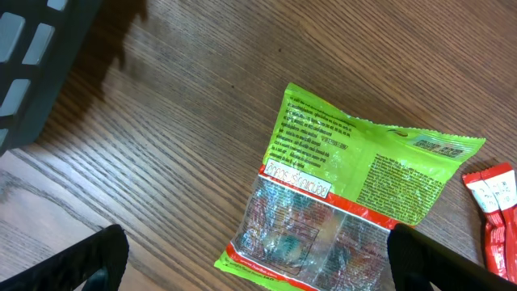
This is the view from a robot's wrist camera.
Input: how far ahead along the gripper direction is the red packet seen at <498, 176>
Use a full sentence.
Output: The fingertips would draw level with the red packet seen at <498, 176> after a forward move of 10.1 centimetres.
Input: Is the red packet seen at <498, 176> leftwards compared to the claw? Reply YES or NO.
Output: NO
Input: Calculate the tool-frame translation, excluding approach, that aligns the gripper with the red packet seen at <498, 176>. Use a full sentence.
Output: To line the gripper up with the red packet seen at <498, 176> in its own frame, it should move 18.7 centimetres to the right and 3.8 centimetres down.
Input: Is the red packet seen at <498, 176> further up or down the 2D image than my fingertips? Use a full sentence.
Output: In the 2D image, the red packet seen at <498, 176> appears further up.
